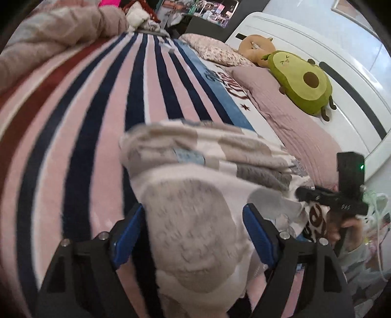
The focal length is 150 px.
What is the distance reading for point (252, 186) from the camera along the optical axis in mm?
153

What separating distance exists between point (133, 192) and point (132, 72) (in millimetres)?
327

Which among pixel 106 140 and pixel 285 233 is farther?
pixel 106 140

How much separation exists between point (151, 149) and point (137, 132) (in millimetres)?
32

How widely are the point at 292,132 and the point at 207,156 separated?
1.136 ft

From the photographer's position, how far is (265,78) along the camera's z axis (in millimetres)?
524

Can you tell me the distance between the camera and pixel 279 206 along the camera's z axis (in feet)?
0.545

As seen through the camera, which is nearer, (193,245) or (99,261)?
(99,261)

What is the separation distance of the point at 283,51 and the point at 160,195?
2.813 feet

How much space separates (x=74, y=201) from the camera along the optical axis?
0.110 metres

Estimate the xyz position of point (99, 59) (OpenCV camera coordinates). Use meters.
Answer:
(-0.289, -0.320, 0.300)

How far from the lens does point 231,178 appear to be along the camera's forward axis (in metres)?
0.147

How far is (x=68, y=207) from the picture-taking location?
10.4 cm

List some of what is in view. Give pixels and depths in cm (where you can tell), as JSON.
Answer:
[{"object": "orange plush", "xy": [256, 47], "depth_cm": 71.9}, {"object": "pants", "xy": [195, 171], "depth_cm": 13.6}, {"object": "avocado plush", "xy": [303, 81], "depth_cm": 45.6}, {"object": "striped bed cover", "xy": [85, 110], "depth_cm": 18.0}, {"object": "white headboard", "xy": [317, 49]}]

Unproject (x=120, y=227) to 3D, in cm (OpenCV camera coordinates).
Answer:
(-4.5, 3.8, 7.8)

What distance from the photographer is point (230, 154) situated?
173 millimetres

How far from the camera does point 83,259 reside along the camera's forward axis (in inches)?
1.99
